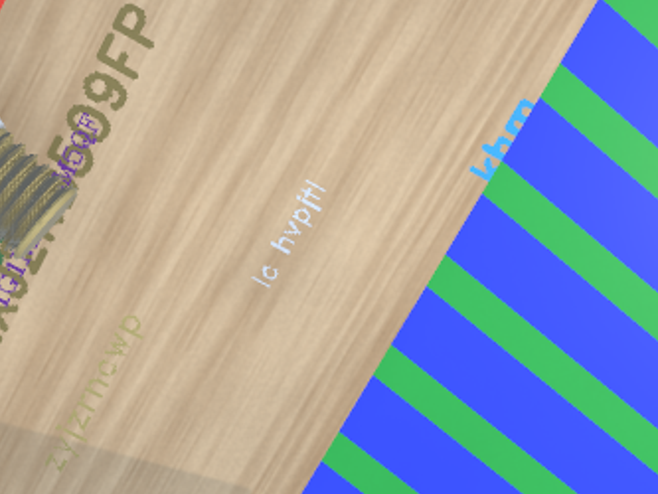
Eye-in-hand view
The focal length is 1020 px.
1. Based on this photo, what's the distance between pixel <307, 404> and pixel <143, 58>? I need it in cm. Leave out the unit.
6.0
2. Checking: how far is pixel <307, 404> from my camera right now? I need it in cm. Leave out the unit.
16.5
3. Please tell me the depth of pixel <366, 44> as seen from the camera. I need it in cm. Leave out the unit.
15.7
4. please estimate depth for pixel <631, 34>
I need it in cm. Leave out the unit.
16.0
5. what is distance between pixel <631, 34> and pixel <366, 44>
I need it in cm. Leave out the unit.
4.0
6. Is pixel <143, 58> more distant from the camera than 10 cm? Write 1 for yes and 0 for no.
1
